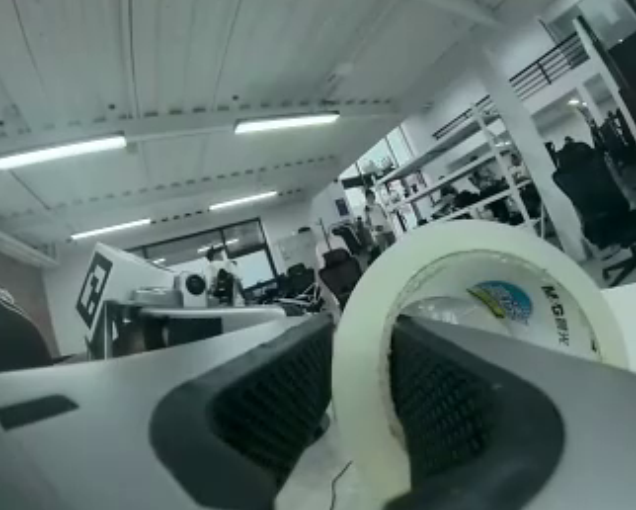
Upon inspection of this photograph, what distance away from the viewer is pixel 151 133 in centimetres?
245.5

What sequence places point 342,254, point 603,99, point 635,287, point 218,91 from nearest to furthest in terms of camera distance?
point 635,287, point 218,91, point 342,254, point 603,99

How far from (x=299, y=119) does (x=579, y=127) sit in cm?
588.0

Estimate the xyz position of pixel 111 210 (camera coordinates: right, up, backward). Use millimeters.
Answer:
(-2999, 485, -3992)

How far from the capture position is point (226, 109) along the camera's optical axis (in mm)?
2722

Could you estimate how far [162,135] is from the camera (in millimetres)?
2529

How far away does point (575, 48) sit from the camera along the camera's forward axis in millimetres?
3659

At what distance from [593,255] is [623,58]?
4752 millimetres

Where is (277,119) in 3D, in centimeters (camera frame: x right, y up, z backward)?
(-40.6, 122.4, -256.6)

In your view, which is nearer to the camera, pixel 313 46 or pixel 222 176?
pixel 313 46

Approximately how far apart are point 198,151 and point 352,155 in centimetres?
240.1

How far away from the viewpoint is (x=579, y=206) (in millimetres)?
1597

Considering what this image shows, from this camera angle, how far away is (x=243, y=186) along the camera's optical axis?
470.8 centimetres

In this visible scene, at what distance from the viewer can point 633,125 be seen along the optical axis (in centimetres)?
230.8

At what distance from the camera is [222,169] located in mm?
4159

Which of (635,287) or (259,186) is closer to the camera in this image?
(635,287)

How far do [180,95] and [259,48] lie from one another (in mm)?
834

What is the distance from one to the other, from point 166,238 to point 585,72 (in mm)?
8790

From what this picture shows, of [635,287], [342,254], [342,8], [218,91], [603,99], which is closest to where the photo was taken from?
[635,287]

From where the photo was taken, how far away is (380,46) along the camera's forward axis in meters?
2.364

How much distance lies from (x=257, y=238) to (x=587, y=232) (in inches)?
196.10

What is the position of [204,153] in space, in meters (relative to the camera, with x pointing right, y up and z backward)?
(-1.447, 1.198, -3.512)

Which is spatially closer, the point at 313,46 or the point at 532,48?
the point at 313,46
